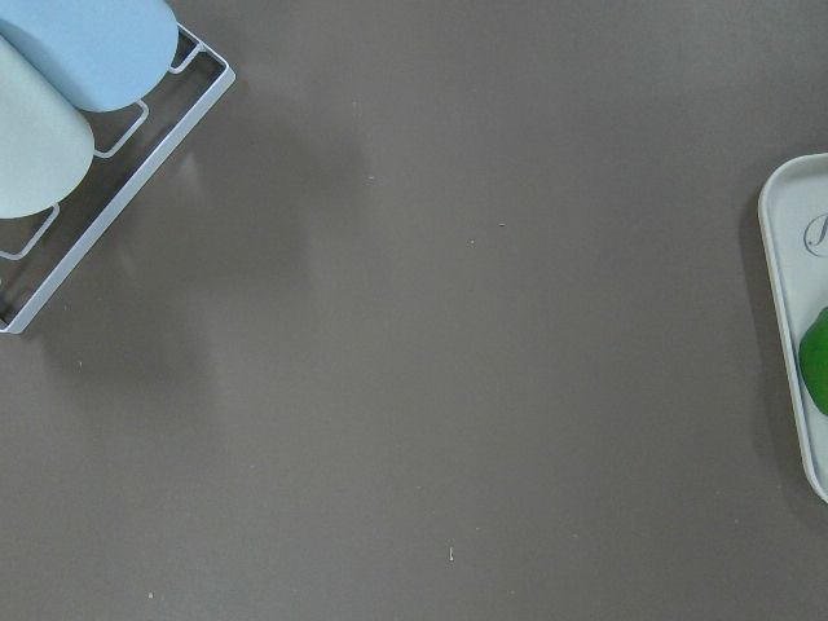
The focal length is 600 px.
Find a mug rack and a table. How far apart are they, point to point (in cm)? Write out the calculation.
Mug rack: at (128, 193), depth ≈ 39.3 cm
Table: at (453, 387), depth ≈ 37.7 cm
Offset across the image ≈ 24.5 cm
Depth offset = 39.3 − 37.7 = 1.6 cm
Straight-line distance = √(offset across the image² + depth offset²) = √(24.5² + 1.6²) = 24.6 cm
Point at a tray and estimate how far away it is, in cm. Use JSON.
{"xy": [775, 286], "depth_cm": 36.3}
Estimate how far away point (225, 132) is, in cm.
40.0
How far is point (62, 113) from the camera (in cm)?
30.6
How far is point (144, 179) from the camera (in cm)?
39.5
